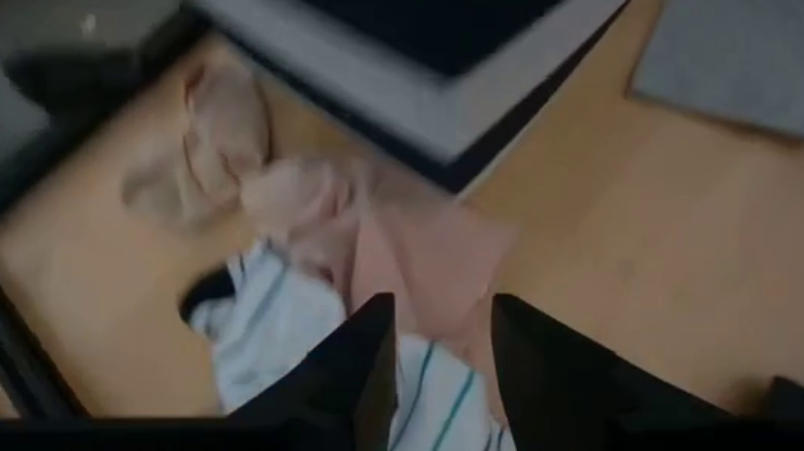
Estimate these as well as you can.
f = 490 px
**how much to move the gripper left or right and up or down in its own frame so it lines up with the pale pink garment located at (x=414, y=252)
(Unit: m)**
Go 0.004 m left and 0.055 m down.

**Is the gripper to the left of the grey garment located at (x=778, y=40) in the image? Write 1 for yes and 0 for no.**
1

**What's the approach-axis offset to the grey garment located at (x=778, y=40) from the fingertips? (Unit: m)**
Still 0.243 m.

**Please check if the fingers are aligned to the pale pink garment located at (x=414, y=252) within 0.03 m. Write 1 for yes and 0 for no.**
0

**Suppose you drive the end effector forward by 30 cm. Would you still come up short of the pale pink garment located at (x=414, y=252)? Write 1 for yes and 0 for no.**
0

